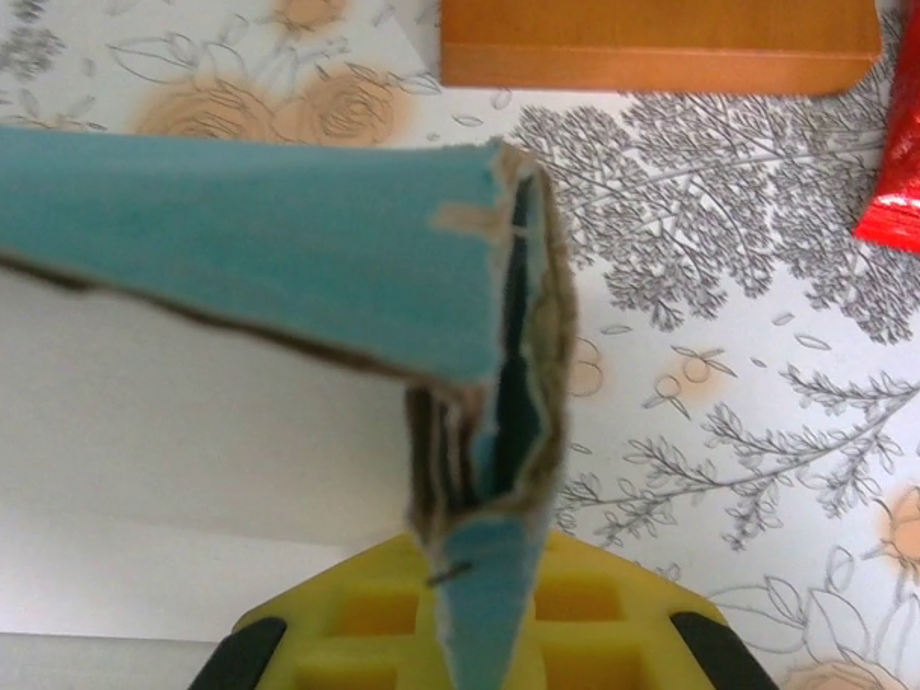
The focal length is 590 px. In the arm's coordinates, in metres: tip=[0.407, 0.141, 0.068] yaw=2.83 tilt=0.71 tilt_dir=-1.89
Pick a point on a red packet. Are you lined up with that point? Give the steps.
Red packet: at (907, 217)
Spot straight below the gripper: (472, 530)
Error right in the picture ≈ 0.118 m
Error up in the picture ≈ 0.078 m
Picture right, in the arm's axes = (cos(yaw), sin(yaw)) = (cos(2.83), sin(2.83)) = (-0.952, 0.307)
Picture up, in the arm's axes = (-sin(yaw), cos(yaw)) = (-0.307, -0.952)
Move = error right * picture right + error up * picture up = 0.118 * (-0.952, 0.307) + 0.078 * (-0.307, -0.952) = (-0.136, -0.038) m
New position = tip + move = (0.407, 0.141) + (-0.136, -0.038) = (0.271, 0.103) m
Distance to move = sqrt((-0.136)^2 + (-0.038)^2) = 0.141 m
Lined up (within 0.02 m)? 0.141 >= 0.02, so no
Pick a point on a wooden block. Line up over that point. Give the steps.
Wooden block: at (678, 27)
Spot straight below the gripper: (472, 530)
Error right in the picture ≈ 0.058 m
Error up in the picture ≈ 0.128 m
Picture right, in the arm's axes = (cos(yaw), sin(yaw)) = (cos(2.83), sin(2.83)) = (-0.952, 0.307)
Picture up, in the arm's axes = (-sin(yaw), cos(yaw)) = (-0.307, -0.952)
Move = error right * picture right + error up * picture up = 0.058 * (-0.952, 0.307) + 0.128 * (-0.307, -0.952) = (-0.095, -0.104) m
New position = tip + move = (0.407, 0.141) + (-0.095, -0.104) = (0.312, 0.037) m
Distance to move = sqrt((-0.095)^2 + (-0.104)^2) = 0.141 m
Lined up to begin with (within 0.02 m)? 0.141 >= 0.02, so no
